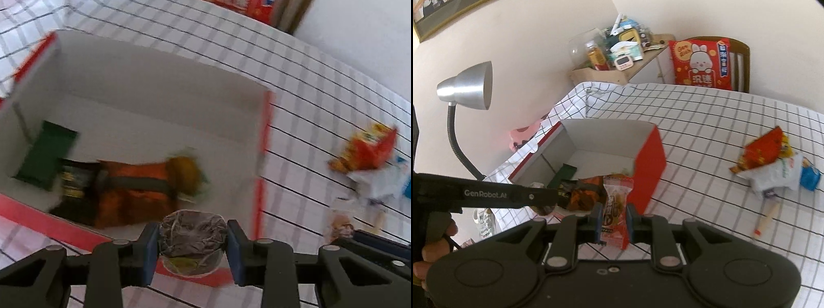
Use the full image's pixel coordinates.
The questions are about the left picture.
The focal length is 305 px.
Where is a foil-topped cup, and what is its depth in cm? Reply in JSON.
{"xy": [193, 242], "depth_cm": 13.5}
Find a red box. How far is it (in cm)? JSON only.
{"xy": [256, 167], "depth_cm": 29.0}
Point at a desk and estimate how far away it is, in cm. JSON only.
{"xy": [338, 95], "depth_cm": 53.2}
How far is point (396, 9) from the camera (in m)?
0.921
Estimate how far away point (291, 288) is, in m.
0.069
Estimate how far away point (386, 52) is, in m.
1.083
